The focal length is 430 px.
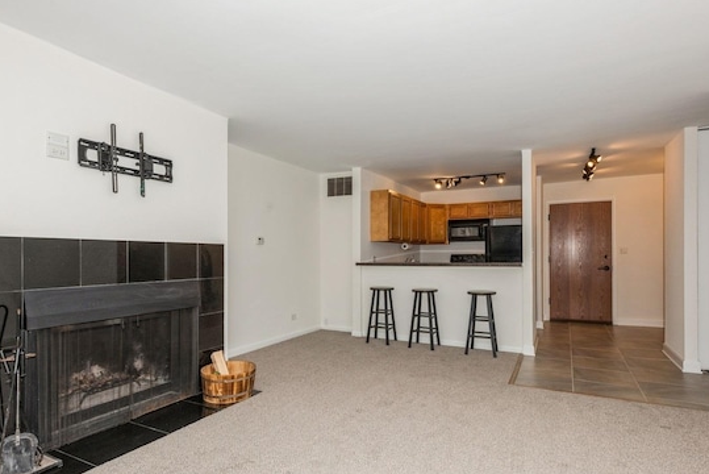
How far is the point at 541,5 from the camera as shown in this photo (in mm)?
2260

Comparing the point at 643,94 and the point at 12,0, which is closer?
the point at 12,0

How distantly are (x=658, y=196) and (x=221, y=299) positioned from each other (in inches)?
272

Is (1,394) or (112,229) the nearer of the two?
(1,394)

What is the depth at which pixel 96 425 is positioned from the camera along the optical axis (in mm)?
2803

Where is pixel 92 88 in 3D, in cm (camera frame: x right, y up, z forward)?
(-175, 98, 288)

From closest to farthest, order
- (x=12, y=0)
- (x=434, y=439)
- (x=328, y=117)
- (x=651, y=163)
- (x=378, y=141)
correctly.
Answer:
(x=12, y=0) < (x=434, y=439) < (x=328, y=117) < (x=378, y=141) < (x=651, y=163)

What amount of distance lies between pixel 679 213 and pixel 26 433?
231 inches

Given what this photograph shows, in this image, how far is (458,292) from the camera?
18.7 feet

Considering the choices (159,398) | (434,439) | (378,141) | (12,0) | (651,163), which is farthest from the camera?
(651,163)

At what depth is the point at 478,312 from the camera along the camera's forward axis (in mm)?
5558

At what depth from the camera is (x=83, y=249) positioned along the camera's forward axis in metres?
2.74

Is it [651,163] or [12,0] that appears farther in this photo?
[651,163]

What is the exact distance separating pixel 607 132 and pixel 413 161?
89.3 inches

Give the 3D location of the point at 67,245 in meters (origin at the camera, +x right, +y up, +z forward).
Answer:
(-1.79, -0.06, 2.65)

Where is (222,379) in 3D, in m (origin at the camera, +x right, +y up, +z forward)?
(-1.03, -1.12, 3.31)

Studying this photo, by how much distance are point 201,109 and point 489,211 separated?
5.62 metres

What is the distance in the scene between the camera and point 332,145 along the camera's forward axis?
504 centimetres

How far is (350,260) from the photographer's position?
6582mm

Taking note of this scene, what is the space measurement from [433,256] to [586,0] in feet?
21.8

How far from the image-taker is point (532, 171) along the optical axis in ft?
17.8

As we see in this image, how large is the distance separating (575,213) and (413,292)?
11.8ft

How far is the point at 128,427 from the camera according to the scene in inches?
114
